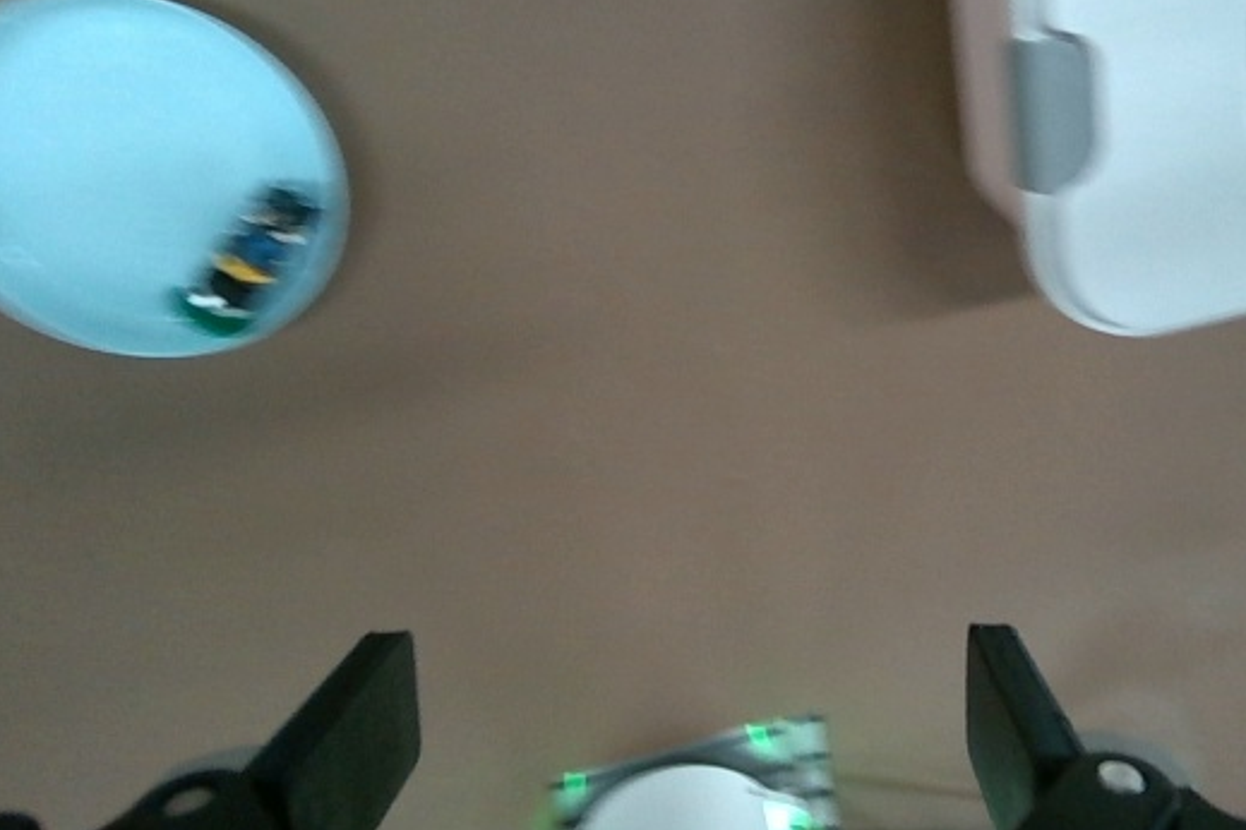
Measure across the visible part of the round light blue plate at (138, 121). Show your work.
True span ≈ 18.2 cm
Opposite edges: (164, 1), (164, 356)
Span in pixels = 356 - 1 = 355 px
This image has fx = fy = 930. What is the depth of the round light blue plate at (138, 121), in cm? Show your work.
Depth = focal length × true span / span in pixels = 930 × 18.2 / 355 = 47.7 cm
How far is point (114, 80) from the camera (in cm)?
45.3
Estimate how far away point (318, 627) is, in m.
0.579
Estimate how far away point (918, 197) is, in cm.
55.5
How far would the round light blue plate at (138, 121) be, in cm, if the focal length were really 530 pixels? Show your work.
Depth = focal length × true span / span in pixels = 530 × 18.2 / 355 = 27.2 cm
